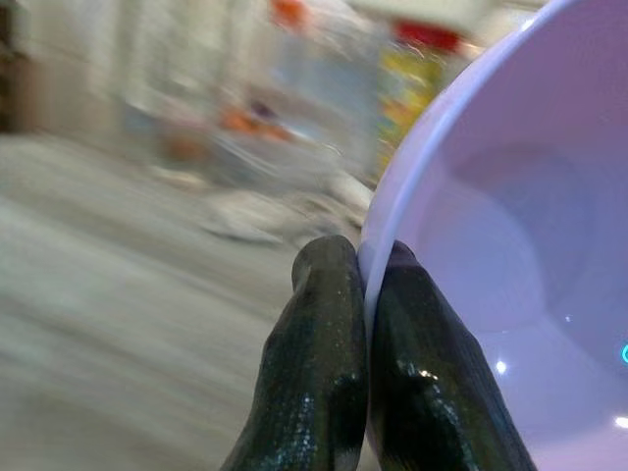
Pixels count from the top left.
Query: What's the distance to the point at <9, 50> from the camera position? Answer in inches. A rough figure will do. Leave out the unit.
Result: 32
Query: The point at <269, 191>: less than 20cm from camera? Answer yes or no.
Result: no
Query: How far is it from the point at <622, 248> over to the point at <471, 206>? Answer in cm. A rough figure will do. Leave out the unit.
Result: 6
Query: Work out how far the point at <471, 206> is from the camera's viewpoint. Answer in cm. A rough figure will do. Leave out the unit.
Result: 12
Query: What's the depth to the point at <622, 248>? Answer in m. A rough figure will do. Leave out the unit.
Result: 0.13
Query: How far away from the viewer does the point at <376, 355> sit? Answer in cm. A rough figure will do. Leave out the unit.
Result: 6
